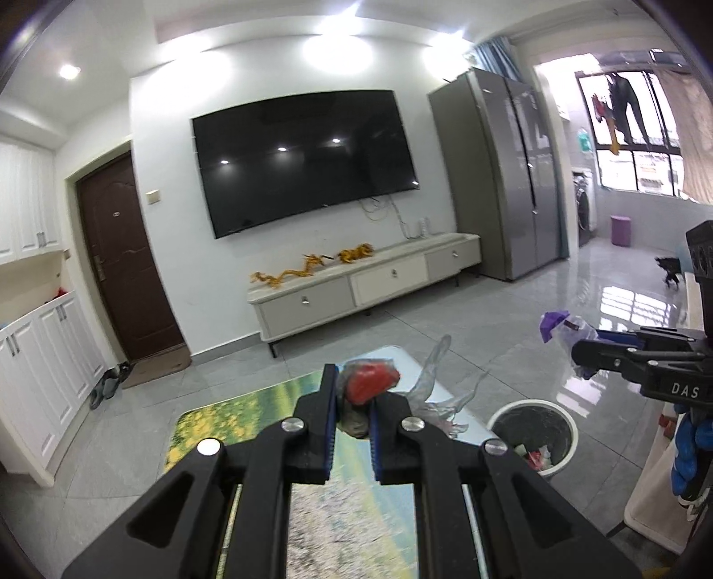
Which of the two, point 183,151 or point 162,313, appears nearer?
point 183,151

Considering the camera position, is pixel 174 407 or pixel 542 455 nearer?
pixel 542 455

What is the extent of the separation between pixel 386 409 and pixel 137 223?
2.776 metres

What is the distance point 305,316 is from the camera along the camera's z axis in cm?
171.1

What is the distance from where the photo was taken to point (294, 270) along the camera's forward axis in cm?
182.3

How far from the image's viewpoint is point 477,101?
1485mm

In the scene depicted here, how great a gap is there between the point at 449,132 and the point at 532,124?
81.0 cm

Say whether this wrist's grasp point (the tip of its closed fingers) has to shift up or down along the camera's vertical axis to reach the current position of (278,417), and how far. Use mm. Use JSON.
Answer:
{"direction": "down", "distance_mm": 201}

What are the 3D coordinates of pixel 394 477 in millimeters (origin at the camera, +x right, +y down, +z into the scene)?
(12, 50, 65)

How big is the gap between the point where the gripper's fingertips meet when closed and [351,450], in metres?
0.333

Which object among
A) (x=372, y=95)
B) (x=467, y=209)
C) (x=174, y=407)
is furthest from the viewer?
(x=467, y=209)

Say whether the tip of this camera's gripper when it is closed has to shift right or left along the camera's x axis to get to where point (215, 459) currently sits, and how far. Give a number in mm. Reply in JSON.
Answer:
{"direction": "left", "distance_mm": 38}

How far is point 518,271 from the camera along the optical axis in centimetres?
192.5

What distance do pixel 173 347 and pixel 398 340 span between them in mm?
2108

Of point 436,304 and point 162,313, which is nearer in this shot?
point 436,304

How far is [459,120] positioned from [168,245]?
2.390 m

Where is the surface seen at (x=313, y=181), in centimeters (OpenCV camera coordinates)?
(-26.3, -80.6, 173.6)

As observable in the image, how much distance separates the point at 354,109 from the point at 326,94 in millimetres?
240

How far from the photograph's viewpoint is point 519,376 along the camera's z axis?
3.324ft

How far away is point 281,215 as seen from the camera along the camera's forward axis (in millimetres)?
1724

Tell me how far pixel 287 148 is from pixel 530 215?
194.3 centimetres

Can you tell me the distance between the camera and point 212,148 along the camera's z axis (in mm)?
1419

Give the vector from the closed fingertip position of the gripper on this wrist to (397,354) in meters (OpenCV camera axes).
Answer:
(0.105, 0.092, 0.491)

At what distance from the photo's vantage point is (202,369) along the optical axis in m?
1.749

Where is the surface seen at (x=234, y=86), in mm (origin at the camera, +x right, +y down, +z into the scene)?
(-853, -1539, 1385)

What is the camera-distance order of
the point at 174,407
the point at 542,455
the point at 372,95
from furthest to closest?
the point at 372,95
the point at 174,407
the point at 542,455

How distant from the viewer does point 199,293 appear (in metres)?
1.707
